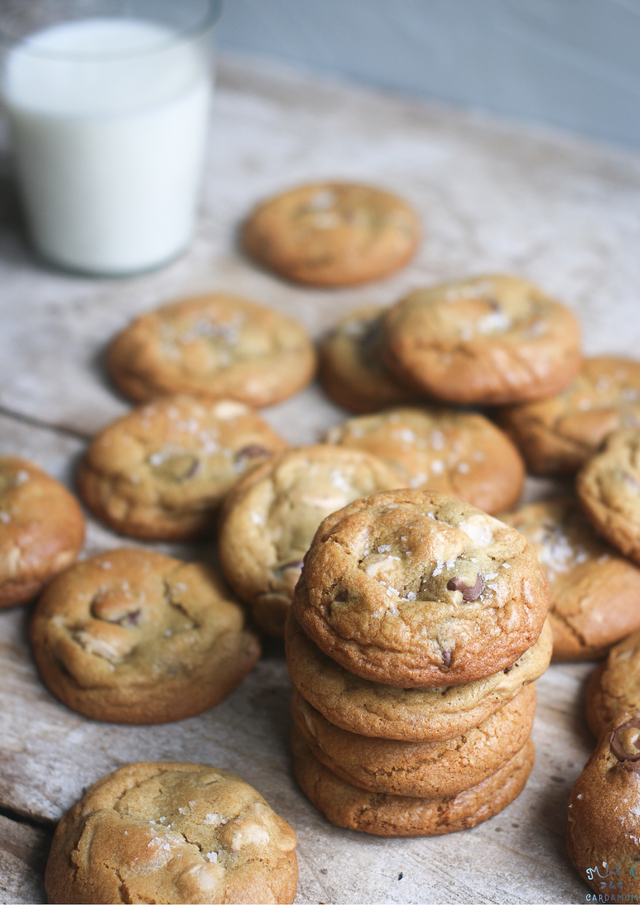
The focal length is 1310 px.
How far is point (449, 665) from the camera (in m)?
0.372
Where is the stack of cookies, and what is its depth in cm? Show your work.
Pixel: (415, 663)
Edges: (405, 834), (426, 492)
Span in pixels = √((426 − 405)² + (834 − 492)²) = 343 px
Actual span ≈ 10.2 cm
Distance from the camera = focal length × actual span / span in pixels = 1310 × 10.2 / 343 = 39.0 cm
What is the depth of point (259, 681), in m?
0.468
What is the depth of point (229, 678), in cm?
45.5
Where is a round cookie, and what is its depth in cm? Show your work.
Pixel: (400, 701)
Edges: (295, 687), (539, 676)
Span in pixels = √((539 − 295)² + (687 − 676)²) = 244 px
Actual span ≈ 7.2 cm
Distance from the camera = focal length × actual span / span in pixels = 1310 × 7.2 / 244 = 38.7 cm
